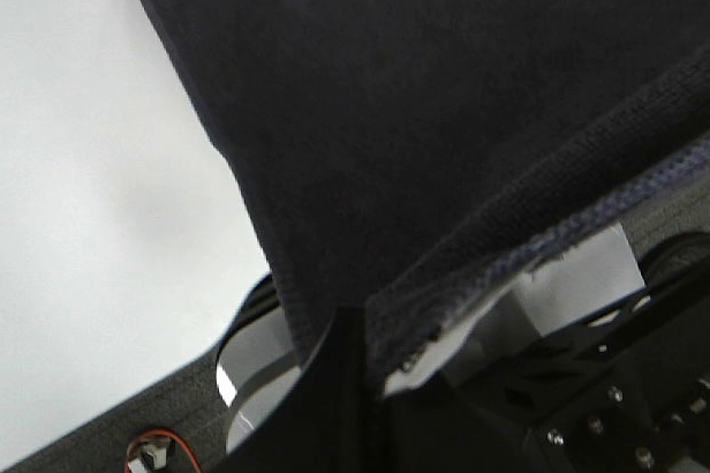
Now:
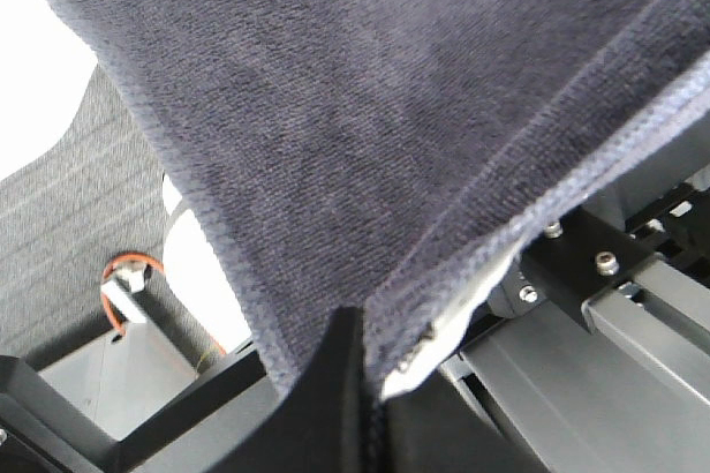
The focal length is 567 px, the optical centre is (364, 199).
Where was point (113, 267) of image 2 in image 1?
[140, 441]
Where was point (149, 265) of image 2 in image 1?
[173, 442]
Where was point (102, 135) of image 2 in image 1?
hidden
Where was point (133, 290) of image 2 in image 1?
[155, 467]
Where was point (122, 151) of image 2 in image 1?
hidden
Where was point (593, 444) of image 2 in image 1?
out of view
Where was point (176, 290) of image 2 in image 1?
hidden
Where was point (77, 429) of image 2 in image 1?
out of view
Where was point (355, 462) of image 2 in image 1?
on the gripper
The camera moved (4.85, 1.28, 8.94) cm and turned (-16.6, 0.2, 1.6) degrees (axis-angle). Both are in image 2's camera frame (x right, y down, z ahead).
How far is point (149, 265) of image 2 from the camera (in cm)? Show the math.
Match in image 1: (173, 442)
Lens distortion: small
Corrected for the turn = (173, 442) rotated by (16.6, -0.2, -1.6) degrees = (190, 269)
Parallax in x = 190 - 149 = 41 px
Pixels from centre = 190 - 364 = -174 px
Depth = (focal length * move right - pixels from centre * move ahead) / parallax = (567 * 4.85 - (-174) * 8.94) / 41 = (2749.95 - (-1555.56)) / 41 = 4305.51 / 41 = 105.0 cm
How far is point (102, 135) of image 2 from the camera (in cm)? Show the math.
Match in image 1: hidden, so can't triangulate
Depth by eye ≈ 96.0 cm
